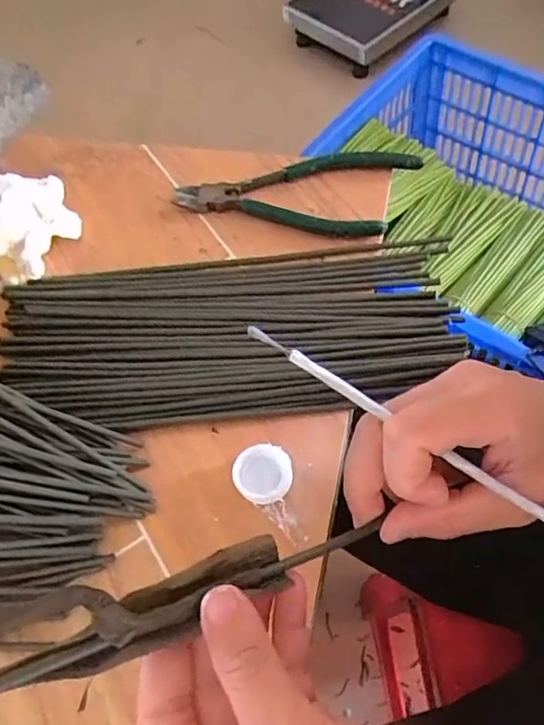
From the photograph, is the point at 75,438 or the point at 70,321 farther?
the point at 70,321

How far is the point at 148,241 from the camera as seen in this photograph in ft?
1.415

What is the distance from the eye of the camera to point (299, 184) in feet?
1.438

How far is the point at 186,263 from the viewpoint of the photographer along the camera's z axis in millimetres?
417

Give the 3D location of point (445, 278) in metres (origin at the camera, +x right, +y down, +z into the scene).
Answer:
(0.241, -0.112, 0.775)

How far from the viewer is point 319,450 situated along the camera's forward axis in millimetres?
332

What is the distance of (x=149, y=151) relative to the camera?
47.8cm

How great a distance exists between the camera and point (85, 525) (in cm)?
31.5

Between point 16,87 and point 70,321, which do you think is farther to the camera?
point 16,87

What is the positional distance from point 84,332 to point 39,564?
0.496 feet

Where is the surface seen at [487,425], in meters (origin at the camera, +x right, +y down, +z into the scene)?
(0.077, 0.023, 0.194)

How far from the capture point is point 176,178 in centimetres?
47.2

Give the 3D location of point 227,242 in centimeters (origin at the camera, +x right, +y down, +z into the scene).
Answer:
(-2.9, -8.3, 42.4)

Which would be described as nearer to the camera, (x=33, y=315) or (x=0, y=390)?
(x=0, y=390)

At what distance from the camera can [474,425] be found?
0.193 meters

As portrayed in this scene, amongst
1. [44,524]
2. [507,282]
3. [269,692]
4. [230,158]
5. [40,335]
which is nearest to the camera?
[269,692]

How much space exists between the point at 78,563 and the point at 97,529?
0.020 metres

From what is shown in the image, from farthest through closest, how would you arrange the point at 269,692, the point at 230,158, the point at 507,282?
the point at 507,282
the point at 230,158
the point at 269,692

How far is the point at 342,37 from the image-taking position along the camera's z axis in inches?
56.71

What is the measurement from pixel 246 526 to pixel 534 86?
84.1 centimetres

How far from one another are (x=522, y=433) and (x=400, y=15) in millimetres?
1511

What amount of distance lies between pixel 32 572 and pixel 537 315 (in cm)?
65.4

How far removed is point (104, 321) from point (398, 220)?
0.557 meters
